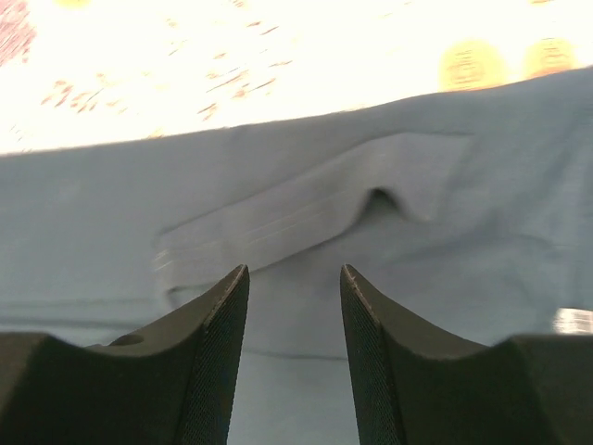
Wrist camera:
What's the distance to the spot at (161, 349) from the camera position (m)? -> 0.066 m
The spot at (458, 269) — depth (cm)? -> 21.1 cm
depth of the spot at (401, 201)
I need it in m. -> 0.213 m
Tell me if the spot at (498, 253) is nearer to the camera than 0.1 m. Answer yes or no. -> no
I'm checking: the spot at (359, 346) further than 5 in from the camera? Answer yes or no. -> no
